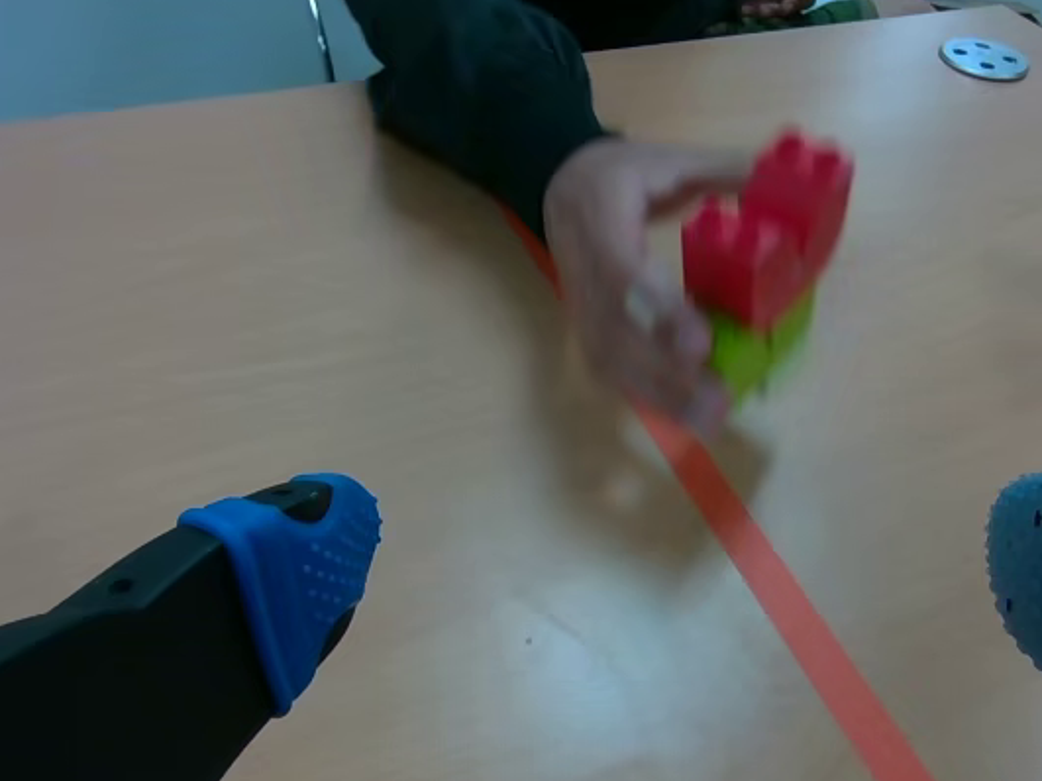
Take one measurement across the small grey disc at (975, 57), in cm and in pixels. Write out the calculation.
Physical size: about 6.9 cm
Edge pixels: (938, 50), (1027, 68)
Size in the image = sqrt((1027 - 938)^2 + (68 - 50)^2) = 91 px
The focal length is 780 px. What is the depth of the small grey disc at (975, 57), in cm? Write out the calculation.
Depth = focal length * physical size / size in the image = 780 * 6.9 / 91 = 59.1 cm
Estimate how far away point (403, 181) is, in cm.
43.4
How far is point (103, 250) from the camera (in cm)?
37.8
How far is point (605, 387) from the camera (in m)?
0.357
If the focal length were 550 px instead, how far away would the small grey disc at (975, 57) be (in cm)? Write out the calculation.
Depth = focal length * physical size / size in the image = 550 * 6.9 / 91 = 41.7 cm
